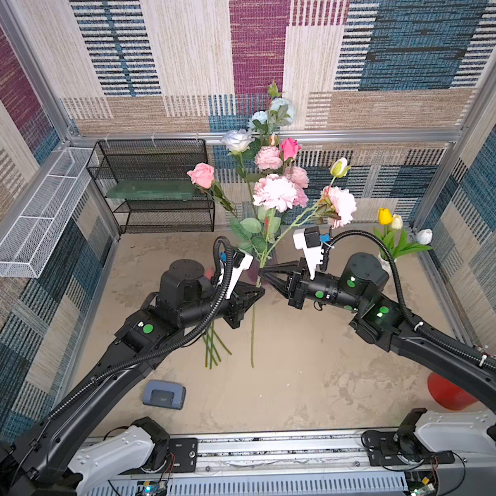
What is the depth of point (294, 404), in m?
0.827
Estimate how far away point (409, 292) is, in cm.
104.0
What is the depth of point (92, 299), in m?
1.095
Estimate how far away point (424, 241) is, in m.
0.794
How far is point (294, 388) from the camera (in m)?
0.849
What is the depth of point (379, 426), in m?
0.813
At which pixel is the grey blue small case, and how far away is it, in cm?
(166, 394), 82.2 cm
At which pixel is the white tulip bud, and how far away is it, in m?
(425, 236), 0.783 m
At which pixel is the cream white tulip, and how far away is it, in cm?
(397, 222), 82.8 cm
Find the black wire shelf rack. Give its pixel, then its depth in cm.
(149, 182), 108.9 cm
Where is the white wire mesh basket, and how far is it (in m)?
(53, 199), 0.832 m
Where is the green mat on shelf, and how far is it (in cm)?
(130, 189), 99.5 cm
